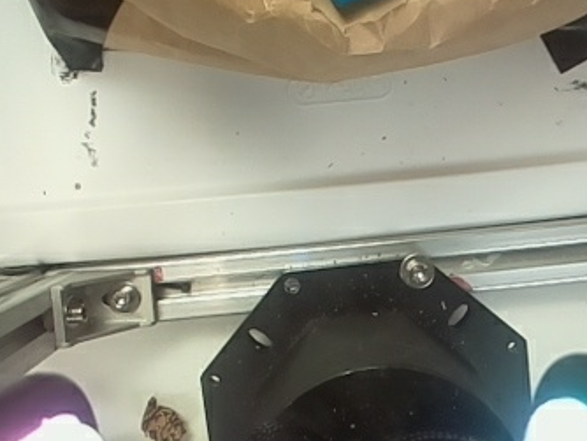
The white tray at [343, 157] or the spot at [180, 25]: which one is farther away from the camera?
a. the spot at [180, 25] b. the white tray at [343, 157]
b
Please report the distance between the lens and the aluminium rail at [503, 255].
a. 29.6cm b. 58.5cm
a
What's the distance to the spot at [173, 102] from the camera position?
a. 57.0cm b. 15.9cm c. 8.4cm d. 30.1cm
d
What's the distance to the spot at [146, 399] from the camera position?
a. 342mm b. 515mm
a
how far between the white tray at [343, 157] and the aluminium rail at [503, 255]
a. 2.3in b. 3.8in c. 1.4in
b
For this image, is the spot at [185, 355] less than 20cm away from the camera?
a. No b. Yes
a
